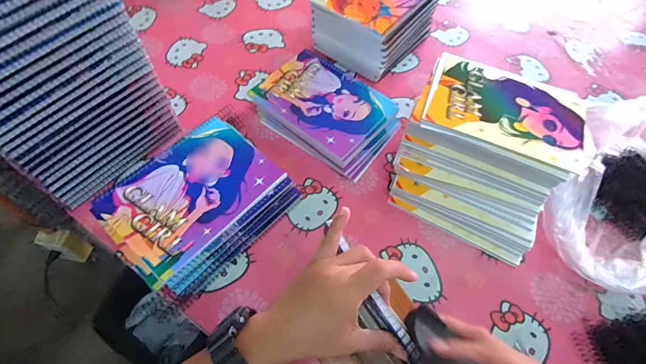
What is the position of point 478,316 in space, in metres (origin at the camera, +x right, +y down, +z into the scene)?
(0.200, 0.173, 0.439)

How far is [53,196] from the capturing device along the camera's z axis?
0.445 meters

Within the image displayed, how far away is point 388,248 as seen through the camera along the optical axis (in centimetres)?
47.9

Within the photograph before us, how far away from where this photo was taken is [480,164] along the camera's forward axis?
457 millimetres

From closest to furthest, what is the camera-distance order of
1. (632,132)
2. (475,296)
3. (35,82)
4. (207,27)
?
(35,82) → (475,296) → (632,132) → (207,27)

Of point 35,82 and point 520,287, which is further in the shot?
point 520,287

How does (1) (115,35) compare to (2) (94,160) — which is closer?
(1) (115,35)

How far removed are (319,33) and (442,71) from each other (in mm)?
246

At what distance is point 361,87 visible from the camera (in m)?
0.569

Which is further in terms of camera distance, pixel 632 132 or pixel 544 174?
pixel 632 132

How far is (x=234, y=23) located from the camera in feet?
2.361

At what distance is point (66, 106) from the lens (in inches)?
15.56

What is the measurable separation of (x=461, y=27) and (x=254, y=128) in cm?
51.6

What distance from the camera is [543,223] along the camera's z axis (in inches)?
19.24

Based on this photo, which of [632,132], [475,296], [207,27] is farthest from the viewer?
[207,27]

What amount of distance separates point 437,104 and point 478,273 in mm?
236

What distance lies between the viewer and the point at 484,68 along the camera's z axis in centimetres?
51.0

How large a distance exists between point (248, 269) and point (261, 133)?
23.4 centimetres

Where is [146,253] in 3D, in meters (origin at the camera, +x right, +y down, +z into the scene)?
(-0.207, 0.083, 0.391)

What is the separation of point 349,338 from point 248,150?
0.959ft

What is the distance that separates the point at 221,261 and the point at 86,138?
0.239 meters

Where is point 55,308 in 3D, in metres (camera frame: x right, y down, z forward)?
(-0.957, 0.451, 1.188)

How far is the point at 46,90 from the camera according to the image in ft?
1.207
